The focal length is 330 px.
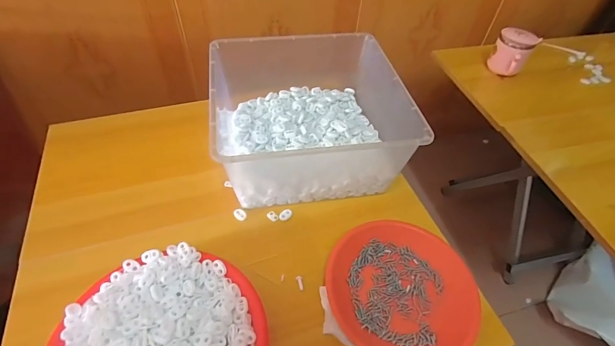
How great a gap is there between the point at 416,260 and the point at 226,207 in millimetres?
309

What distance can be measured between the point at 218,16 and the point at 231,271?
1.959ft

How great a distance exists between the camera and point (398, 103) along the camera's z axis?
53.1 centimetres

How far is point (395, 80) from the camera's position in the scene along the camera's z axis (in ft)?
1.782

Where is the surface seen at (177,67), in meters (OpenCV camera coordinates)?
(-0.320, -0.258, 0.815)

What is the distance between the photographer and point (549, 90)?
82.9cm

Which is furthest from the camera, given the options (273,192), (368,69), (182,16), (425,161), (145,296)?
(425,161)

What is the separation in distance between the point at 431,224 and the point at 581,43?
3.028 feet

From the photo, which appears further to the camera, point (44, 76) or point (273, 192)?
point (44, 76)

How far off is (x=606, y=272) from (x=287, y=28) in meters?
1.017

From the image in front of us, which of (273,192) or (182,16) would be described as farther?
(182,16)

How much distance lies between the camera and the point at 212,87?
0.498 metres

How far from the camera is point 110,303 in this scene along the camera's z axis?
1.248 ft

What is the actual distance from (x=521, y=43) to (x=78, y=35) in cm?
94.9

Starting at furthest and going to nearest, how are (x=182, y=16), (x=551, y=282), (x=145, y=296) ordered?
(x=551, y=282)
(x=182, y=16)
(x=145, y=296)

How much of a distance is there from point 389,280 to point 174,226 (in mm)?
339

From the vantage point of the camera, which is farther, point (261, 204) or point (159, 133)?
point (159, 133)

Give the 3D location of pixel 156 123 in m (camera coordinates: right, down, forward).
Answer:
(-0.294, -0.096, 0.647)

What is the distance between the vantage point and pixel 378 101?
59.7cm

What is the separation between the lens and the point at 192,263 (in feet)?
1.406

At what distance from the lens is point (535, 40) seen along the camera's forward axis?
0.711 meters

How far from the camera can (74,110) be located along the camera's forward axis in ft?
2.627

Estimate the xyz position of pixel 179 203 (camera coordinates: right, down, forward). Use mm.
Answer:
(-213, 50, 550)
